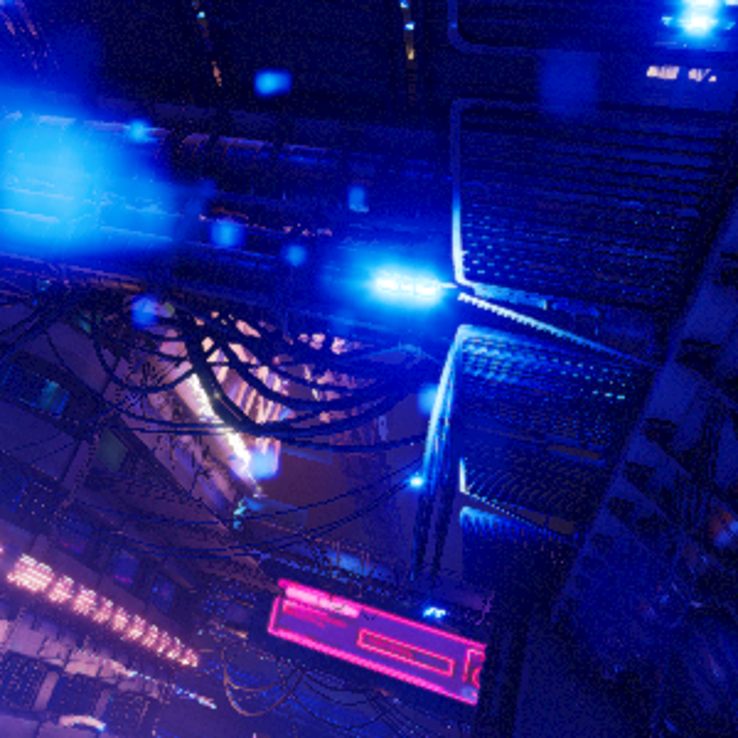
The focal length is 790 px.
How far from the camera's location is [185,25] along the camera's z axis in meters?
15.1

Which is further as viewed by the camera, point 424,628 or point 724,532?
point 424,628

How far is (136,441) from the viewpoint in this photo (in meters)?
29.3

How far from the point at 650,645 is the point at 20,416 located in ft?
57.2

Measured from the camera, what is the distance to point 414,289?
9.69m

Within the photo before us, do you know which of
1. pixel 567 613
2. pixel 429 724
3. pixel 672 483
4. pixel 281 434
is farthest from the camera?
pixel 429 724

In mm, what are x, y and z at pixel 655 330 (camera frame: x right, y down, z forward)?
(3036, -506, 9075)

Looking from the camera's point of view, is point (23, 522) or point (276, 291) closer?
point (276, 291)

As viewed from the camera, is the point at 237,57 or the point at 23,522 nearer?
the point at 237,57

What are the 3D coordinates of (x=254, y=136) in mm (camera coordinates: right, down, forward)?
(-2655, -5376, 17241)

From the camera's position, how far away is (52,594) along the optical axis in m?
24.1

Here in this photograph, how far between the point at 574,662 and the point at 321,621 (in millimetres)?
23148

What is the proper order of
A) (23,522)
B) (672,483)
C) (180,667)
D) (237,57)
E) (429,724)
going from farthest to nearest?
(429,724) → (180,667) → (23,522) → (237,57) → (672,483)

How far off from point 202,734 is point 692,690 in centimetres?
5052

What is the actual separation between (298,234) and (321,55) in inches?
145

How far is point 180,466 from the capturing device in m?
33.3

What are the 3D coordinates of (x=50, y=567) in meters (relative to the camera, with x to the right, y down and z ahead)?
(-9.70, 5.81, 23.83)

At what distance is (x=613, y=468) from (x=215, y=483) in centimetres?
2695

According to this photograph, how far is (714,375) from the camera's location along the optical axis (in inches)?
323

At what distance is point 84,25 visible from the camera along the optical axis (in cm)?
1587

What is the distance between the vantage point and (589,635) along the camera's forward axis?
18.7 meters

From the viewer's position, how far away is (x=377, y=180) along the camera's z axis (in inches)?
614

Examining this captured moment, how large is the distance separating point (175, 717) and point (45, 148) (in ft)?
185
